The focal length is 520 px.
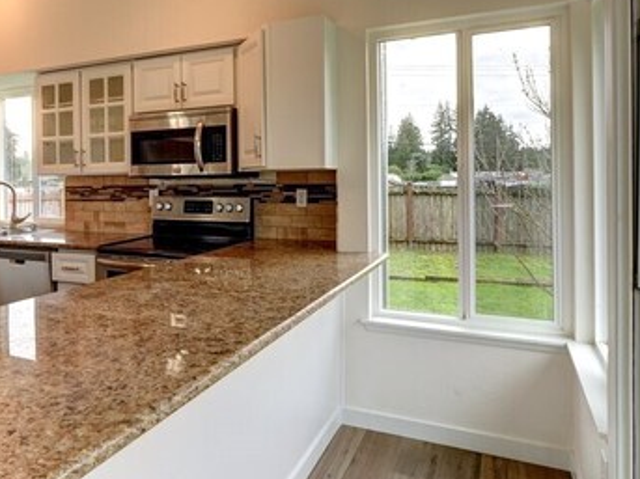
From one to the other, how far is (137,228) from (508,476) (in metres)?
2.53

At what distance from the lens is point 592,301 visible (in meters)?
2.58

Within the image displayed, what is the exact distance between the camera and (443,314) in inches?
114

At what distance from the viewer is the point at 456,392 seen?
2803 millimetres

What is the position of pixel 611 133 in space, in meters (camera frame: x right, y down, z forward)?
(0.82, -0.32, 1.64)

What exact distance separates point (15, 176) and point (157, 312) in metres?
3.52

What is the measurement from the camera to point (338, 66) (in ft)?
9.08

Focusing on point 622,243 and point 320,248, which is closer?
point 622,243

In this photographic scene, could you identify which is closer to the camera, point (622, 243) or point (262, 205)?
point (622, 243)

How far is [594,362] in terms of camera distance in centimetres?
243

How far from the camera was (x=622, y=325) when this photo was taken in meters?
1.67

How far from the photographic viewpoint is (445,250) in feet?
9.33

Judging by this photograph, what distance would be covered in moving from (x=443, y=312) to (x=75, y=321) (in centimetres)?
202

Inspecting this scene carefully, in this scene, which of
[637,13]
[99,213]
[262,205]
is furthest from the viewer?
[99,213]

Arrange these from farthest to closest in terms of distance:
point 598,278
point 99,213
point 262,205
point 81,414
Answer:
1. point 99,213
2. point 262,205
3. point 598,278
4. point 81,414

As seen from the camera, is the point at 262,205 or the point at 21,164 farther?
the point at 21,164

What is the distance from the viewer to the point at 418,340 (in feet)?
9.34

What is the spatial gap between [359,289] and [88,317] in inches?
70.3

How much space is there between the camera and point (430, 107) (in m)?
2.77

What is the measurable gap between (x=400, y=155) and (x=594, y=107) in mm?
865

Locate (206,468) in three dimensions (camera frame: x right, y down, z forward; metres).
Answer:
(-0.35, 0.68, 1.59)

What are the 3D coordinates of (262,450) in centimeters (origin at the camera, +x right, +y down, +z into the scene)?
(-23, 77, 202)

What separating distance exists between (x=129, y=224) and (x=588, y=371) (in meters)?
2.74
